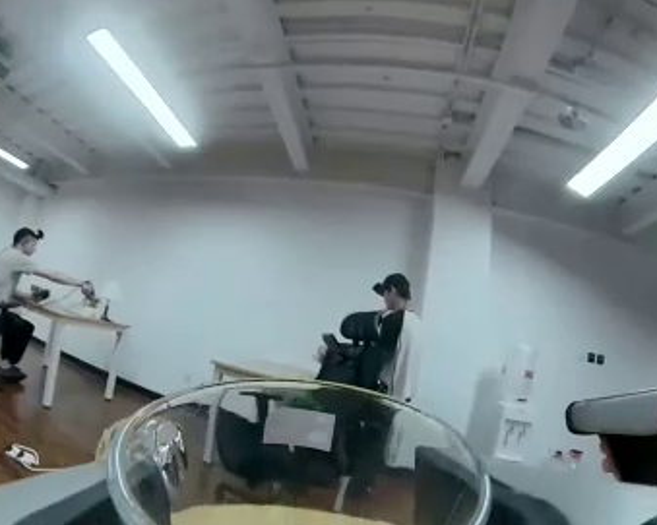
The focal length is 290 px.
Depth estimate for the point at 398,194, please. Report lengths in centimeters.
279.8
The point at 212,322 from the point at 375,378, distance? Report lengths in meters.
1.997
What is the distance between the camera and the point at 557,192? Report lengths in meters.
2.562
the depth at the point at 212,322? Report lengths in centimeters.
266.0
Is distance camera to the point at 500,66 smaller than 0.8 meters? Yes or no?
No
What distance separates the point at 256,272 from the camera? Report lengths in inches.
107.9
